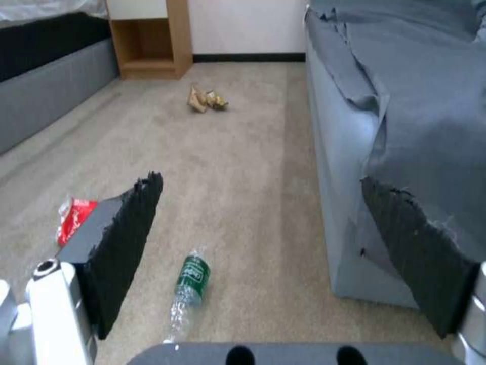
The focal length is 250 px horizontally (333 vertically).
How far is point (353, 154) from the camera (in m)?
0.348
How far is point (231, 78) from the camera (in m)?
1.575
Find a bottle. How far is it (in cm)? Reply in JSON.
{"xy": [195, 274], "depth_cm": 50.4}
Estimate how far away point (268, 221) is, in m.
0.690
